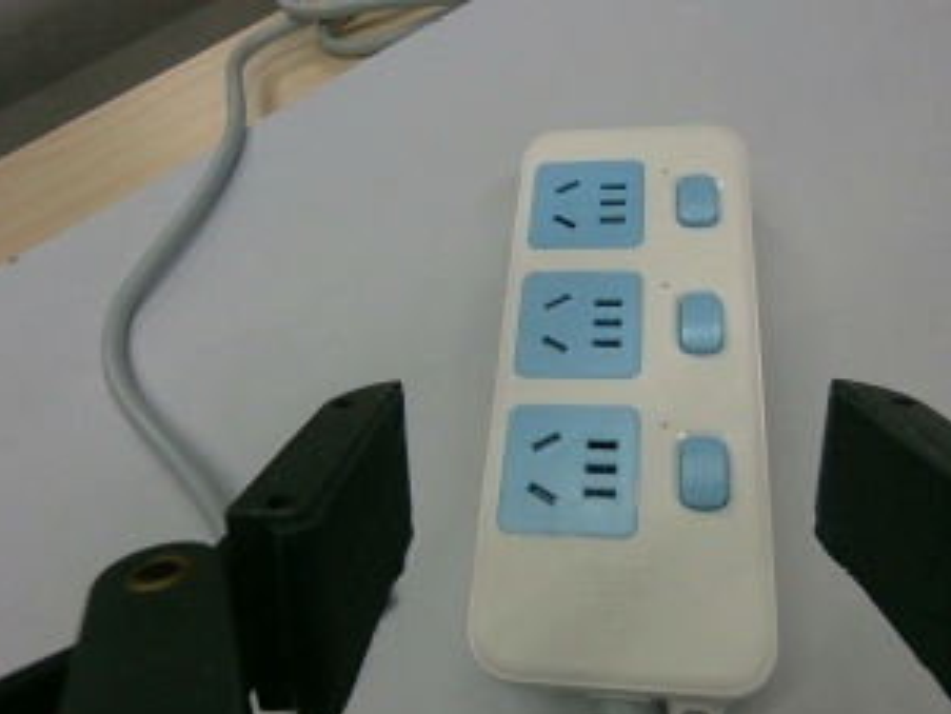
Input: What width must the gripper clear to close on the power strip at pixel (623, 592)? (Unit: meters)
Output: 0.069 m
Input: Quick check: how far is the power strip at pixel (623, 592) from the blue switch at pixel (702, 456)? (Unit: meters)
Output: 0.038 m
